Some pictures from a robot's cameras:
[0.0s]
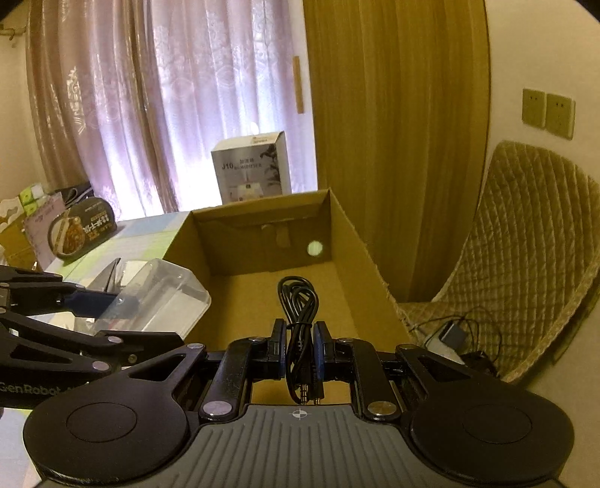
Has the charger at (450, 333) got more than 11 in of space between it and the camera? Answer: Yes.
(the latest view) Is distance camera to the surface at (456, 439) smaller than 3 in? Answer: Yes.
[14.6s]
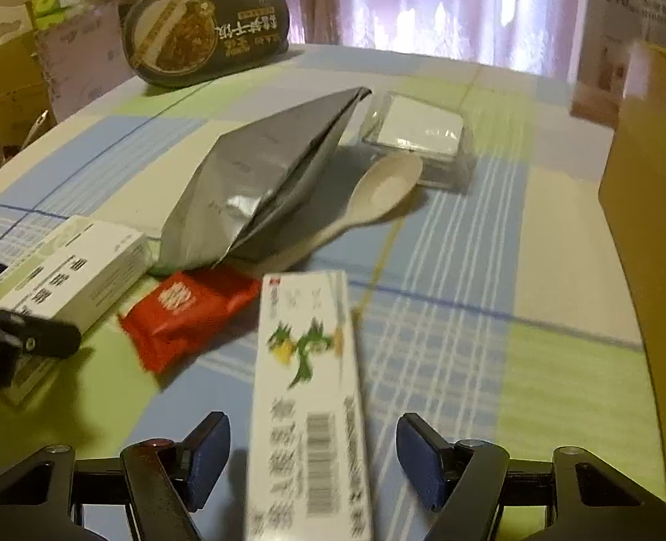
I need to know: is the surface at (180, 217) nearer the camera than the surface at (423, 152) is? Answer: Yes.
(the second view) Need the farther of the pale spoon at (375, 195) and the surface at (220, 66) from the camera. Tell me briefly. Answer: The surface at (220, 66), I'd say.
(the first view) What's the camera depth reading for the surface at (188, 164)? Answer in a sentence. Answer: That's 57.1 in.
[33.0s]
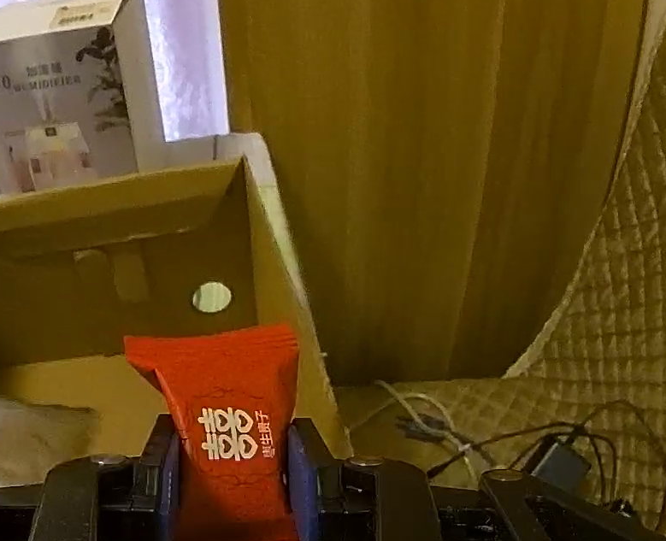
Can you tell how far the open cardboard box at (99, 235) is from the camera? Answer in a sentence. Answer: I'd estimate 13.9 in.
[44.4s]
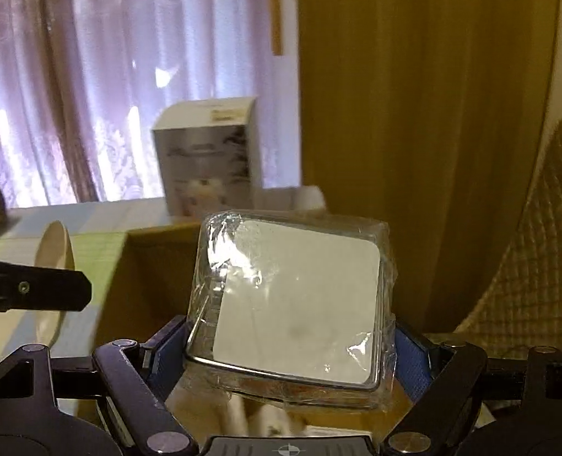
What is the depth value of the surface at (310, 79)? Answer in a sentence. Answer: It's 25.6 in away.
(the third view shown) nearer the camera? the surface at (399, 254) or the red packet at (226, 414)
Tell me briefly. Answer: the red packet at (226, 414)
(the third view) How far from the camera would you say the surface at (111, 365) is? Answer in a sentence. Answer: That's 15.9 in.
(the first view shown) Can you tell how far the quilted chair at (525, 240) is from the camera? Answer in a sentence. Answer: The camera is 18.5 in from the quilted chair at (525, 240).
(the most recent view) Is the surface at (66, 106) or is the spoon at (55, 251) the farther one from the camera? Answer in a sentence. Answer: The more distant is the surface at (66, 106).
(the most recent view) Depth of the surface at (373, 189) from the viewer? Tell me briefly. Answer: About 30.1 in.
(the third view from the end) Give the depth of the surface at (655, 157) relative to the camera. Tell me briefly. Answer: 8.0 in from the camera.
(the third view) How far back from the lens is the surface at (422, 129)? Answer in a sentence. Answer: It's 28.0 in away.
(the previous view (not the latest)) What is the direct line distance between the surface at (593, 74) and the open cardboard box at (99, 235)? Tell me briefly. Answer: Around 24.6 in, point to point.
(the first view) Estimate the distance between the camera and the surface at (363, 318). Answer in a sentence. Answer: I'd say 11.9 in.
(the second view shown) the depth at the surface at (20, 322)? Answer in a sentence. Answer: The camera is 6.3 in from the surface at (20, 322).
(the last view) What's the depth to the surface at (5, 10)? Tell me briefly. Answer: 45.4 in from the camera.
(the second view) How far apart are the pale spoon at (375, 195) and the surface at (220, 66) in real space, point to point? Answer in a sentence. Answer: My estimate is 13.4 in.
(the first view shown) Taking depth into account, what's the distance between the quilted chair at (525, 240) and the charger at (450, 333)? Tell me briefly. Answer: About 11.7 in apart.
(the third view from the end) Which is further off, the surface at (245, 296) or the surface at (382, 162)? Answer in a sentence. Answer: I think the surface at (382, 162).
